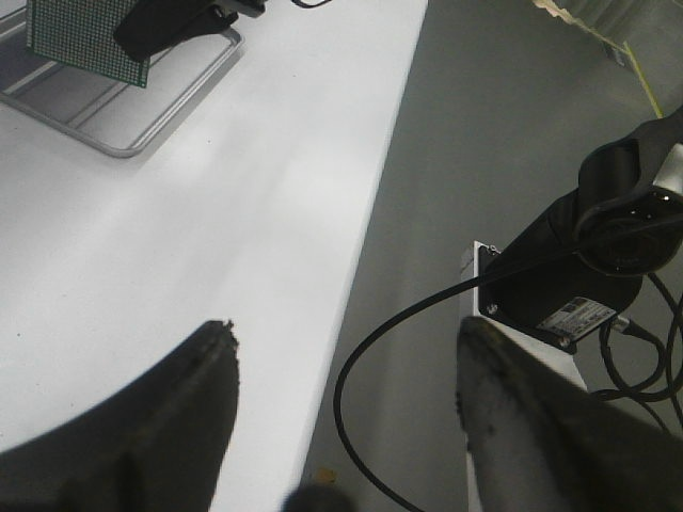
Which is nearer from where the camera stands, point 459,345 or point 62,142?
point 459,345

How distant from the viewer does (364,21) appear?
2.367 feet

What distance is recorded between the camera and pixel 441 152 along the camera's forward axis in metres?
1.517

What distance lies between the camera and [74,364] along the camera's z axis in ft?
0.906

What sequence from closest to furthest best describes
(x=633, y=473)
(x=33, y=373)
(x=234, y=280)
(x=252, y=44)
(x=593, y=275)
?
(x=633, y=473) < (x=33, y=373) < (x=234, y=280) < (x=593, y=275) < (x=252, y=44)

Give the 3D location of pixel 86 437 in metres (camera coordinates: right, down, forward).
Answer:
(-0.034, 0.028, 0.071)

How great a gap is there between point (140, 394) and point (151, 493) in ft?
0.049

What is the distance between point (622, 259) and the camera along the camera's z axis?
359mm

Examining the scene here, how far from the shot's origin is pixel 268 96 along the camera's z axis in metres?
0.509

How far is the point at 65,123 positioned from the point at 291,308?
208 mm

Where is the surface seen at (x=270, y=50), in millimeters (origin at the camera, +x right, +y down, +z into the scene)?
(-77, -195, 565)

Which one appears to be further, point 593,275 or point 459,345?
point 593,275

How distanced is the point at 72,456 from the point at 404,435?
1.154 metres

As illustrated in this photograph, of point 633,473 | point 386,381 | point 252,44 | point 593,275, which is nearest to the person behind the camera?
point 633,473

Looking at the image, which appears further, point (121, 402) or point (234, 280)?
point (234, 280)

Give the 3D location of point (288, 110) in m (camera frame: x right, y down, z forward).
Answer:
(-0.052, -0.118, 0.508)

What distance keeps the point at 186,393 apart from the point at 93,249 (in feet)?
0.880

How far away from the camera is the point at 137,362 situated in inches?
11.46

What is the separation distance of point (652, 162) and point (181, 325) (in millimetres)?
319

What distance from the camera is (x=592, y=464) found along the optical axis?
0.217 ft

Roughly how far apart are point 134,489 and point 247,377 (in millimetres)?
249

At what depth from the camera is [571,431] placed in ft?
0.237

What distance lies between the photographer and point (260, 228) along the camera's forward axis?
1.290 ft
